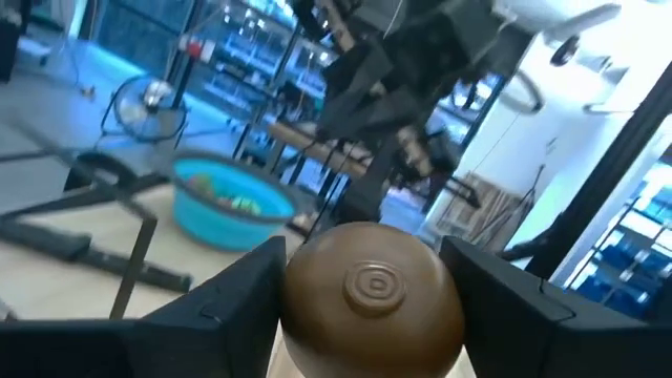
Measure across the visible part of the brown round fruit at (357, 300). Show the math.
Physical size ≈ 4.4 cm
Opposite edges: (284, 300), (459, 300)
Apparent size = 459 - 284 = 175 px
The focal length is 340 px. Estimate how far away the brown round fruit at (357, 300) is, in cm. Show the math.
Depth = focal length × physical size / apparent size = 340 × 4.4 / 175 = 8.5 cm
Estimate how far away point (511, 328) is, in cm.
6.9
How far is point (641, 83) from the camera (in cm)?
340.1
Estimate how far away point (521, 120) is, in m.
4.037
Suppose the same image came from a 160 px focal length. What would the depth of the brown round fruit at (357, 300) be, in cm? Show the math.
Depth = focal length × physical size / apparent size = 160 × 4.4 / 175 = 4.0 cm
